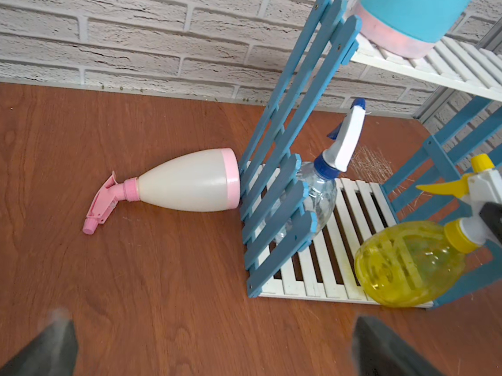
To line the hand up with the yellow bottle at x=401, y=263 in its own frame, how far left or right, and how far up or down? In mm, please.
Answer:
It's 217 millimetres to the right and 170 millimetres down in the gripper's frame.
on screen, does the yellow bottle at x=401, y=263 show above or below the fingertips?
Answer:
In the image, the yellow bottle at x=401, y=263 is above the fingertips.
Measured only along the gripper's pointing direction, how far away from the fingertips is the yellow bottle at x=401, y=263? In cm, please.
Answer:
About 19.9 centimetres, forward only.
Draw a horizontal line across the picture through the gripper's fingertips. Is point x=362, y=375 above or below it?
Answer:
Point x=362, y=375 appears below the gripper's fingertips in the picture.
